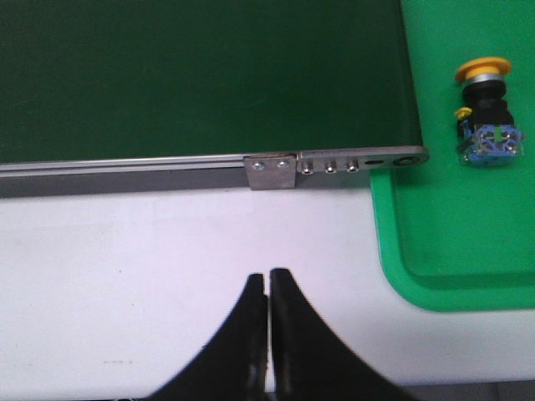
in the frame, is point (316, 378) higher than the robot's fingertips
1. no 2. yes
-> 1
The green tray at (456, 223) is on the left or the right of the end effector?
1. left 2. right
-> 2
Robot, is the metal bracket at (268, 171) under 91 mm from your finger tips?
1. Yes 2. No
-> 2
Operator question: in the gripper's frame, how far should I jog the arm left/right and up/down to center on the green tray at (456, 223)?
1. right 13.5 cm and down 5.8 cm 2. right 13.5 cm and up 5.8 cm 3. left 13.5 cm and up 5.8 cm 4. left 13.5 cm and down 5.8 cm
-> 1
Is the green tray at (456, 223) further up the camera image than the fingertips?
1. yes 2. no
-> 1
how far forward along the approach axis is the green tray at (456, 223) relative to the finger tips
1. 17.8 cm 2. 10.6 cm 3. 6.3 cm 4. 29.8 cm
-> 1
